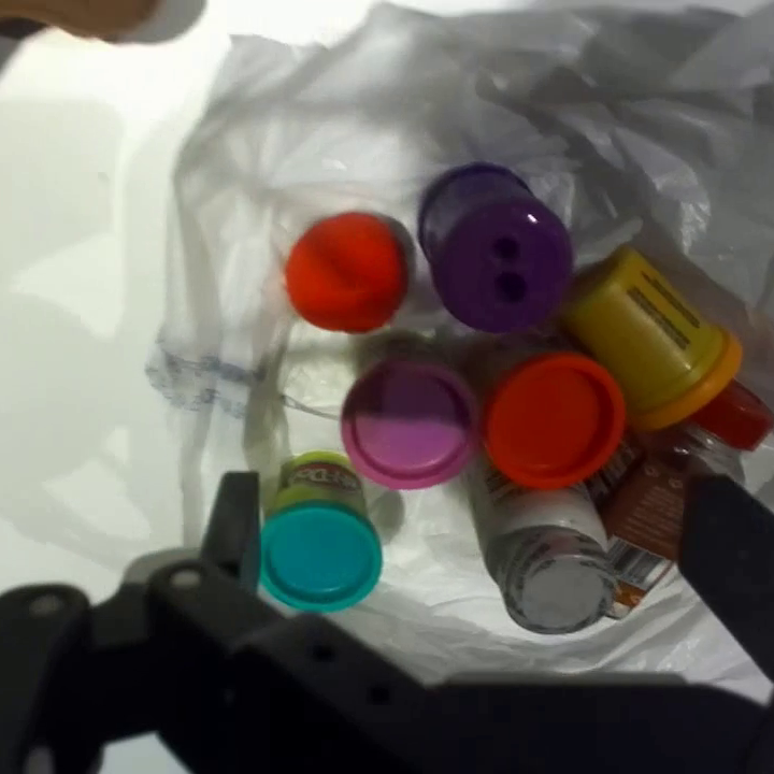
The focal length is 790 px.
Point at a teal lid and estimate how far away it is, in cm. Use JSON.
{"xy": [318, 544], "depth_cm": 30.9}
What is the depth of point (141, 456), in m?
0.36
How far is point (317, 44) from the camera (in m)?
0.28
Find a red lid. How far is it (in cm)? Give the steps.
Position in the image: (734, 415)
Opposite edges: (718, 437), (756, 396)
Apparent size = √((756 − 718)² + (437 − 396)²) = 56 px
Physical size ≈ 2.1 cm
Distance = focal length × physical size ÷ apparent size = 790 × 2.1 ÷ 56 = 29.6 cm
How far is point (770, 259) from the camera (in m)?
0.28
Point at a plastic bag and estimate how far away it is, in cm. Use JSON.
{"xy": [758, 141], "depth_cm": 27.9}
